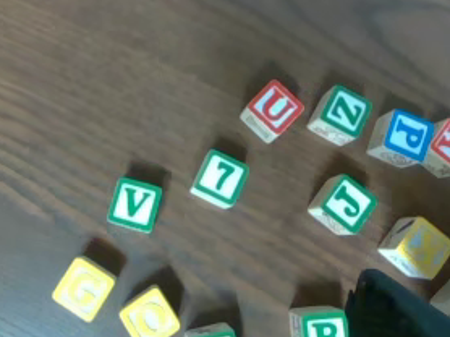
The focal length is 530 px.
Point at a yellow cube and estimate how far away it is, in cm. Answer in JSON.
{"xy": [88, 282], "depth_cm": 33.5}
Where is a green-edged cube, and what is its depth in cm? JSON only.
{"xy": [220, 179], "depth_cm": 35.4}
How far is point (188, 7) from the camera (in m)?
0.415
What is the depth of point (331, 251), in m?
0.375
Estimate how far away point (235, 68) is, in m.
0.404
